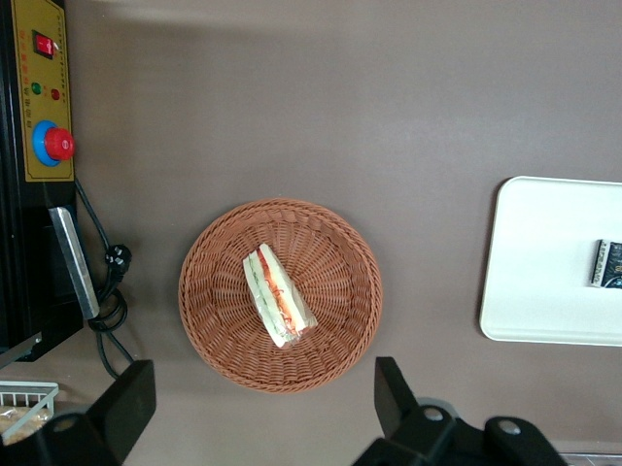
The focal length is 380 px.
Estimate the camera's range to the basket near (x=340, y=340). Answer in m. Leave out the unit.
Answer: 0.588
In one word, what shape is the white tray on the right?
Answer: Rectangular
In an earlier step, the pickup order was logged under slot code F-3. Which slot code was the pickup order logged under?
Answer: Slot code F-3
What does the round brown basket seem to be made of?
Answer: It seems to be made of woven wicker.
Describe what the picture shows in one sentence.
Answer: A wrapped sandwich sits in a round wicker basket on a grey surface, with a black machine with a yellow control panel on the left, a white tray on the right, and black gripper parts along the bottom.
